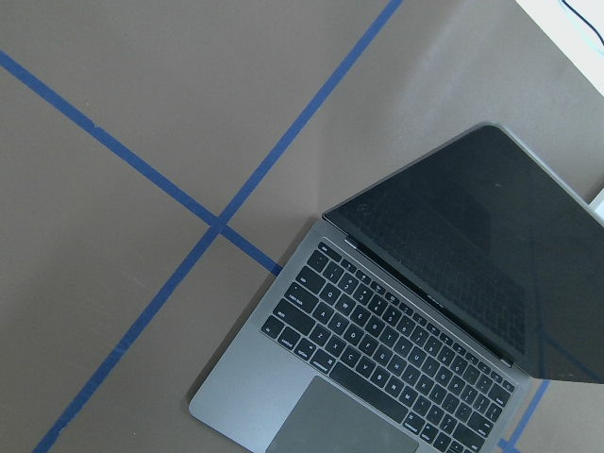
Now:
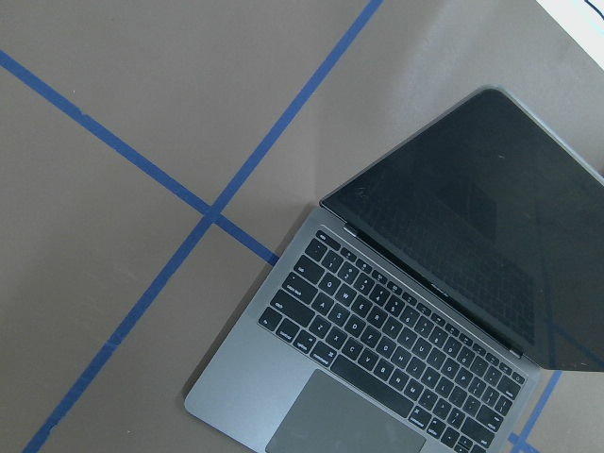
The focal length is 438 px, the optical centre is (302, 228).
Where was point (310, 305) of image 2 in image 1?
[311, 314]
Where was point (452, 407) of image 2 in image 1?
[445, 413]
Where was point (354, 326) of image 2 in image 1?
[352, 334]
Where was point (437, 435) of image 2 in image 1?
[430, 440]
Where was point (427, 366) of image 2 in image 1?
[422, 374]
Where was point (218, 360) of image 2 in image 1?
[222, 366]
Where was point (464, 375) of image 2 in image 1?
[457, 382]
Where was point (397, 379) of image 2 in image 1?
[393, 386]
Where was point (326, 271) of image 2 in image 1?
[326, 281]
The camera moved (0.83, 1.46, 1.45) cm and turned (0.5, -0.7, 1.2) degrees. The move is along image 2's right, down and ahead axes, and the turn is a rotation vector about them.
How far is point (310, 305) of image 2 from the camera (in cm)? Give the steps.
Match in image 1: (311, 314)
Lens distortion: small
With the camera's turn undone = (311, 314) rotated by (-0.5, 0.7, -1.2) degrees = (318, 318)
Disparity in y = 318 − 305 = 13 px
Pixels from centre = 318 − 228 = 90 px
Depth = (focal length × move down − pixels from centre × move ahead) ÷ disparity = (438 × 1.46 − 90 × 1.45) ÷ 13 = (639.48 − 130.5) ÷ 13 = 508.98 ÷ 13 = 39.2 cm
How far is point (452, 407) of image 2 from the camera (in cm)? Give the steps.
Match in image 1: (445, 413)
Lens distortion: small
With the camera's turn undone = (445, 413) rotated by (-0.5, 0.7, -1.2) degrees = (455, 415)
Disparity in y = 415 − 407 = 8 px, too small to triangulate
Estimated depth ≈ 43.5 cm
